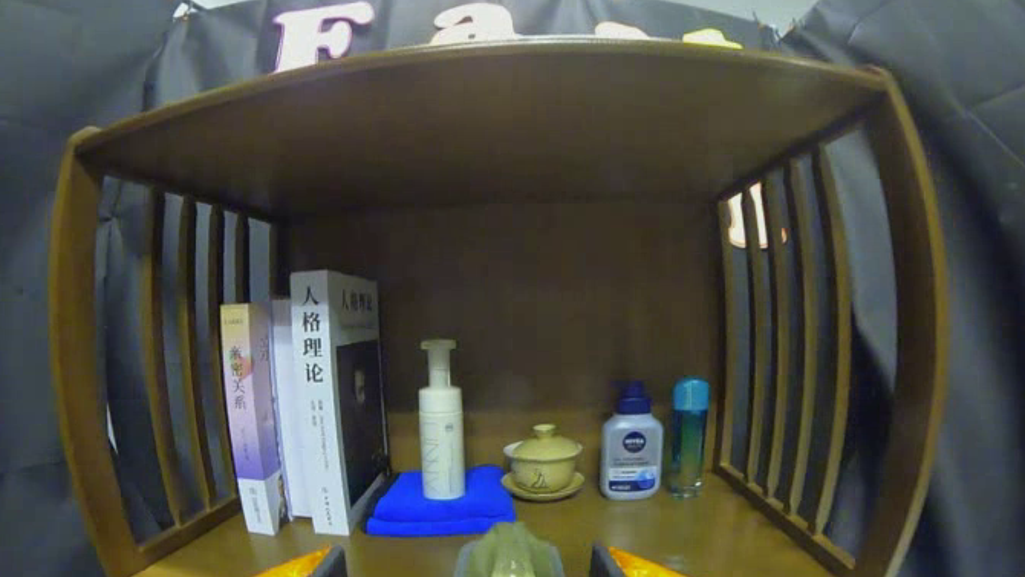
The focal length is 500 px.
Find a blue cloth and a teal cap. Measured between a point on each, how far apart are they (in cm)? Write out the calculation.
Blue cloth: at (406, 516), depth ~ 42.4 cm
Teal cap: at (690, 389), depth ~ 45.7 cm
Difference in the image plane ~ 29.9 cm
Depth difference = 45.7 - 42.4 = 3.3 cm
Total distance = sqrt(difference in the image plane**2 + depth difference**2) = sqrt(29.9**2 + 3.3**2) = 30.1 cm
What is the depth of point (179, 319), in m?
0.395
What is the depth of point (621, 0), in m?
0.982
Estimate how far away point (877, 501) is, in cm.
22.2
